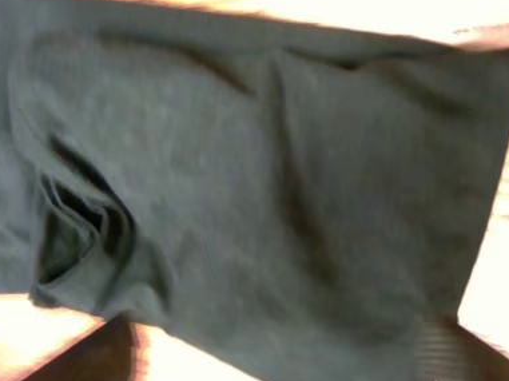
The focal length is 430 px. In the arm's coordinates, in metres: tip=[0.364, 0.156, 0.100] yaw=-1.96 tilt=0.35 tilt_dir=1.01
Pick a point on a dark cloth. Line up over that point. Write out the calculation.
Dark cloth: at (219, 173)
Going straight down, the gripper lands at: (362, 177)
Gap right in the image ≈ -0.065 m
Gap up in the image ≈ -0.005 m
Image right, in the arm's axes = (cos(yaw), sin(yaw)) = (cos(-1.96), sin(-1.96)) = (-0.379, -0.925)
Image up, in the arm's axes = (-sin(yaw), cos(yaw)) = (0.925, -0.379)
Move = gap right × image right + gap up × image up = -0.065 × (-0.379, -0.925) + (-0.005) × (0.925, -0.379) = (0.020, 0.062) m
Goal = tip + move = (0.364, 0.156) + (0.020, 0.062) = (0.384, 0.218) m
Length of the move = √(0.020² + 0.062²) = 0.065 m
Lined up to begin with (within 0.02 m)? 0.065 ≥ 0.02, so no
